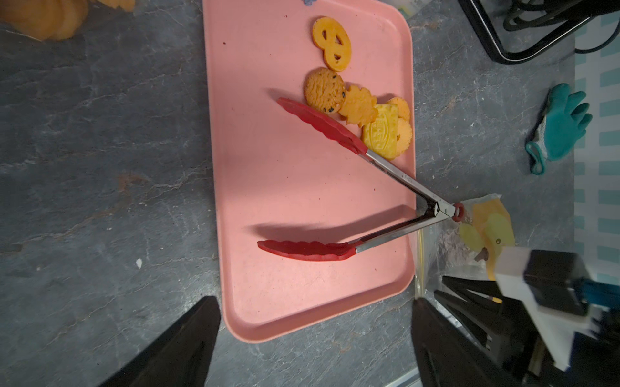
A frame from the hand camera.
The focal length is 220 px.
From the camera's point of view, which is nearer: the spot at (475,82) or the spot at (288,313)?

It's the spot at (288,313).

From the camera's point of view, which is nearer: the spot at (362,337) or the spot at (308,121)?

It's the spot at (308,121).

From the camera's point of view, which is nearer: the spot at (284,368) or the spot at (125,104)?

It's the spot at (125,104).

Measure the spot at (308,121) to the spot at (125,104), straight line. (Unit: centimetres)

It's about 14.2 cm.

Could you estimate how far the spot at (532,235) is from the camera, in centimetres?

41.5 cm or so.

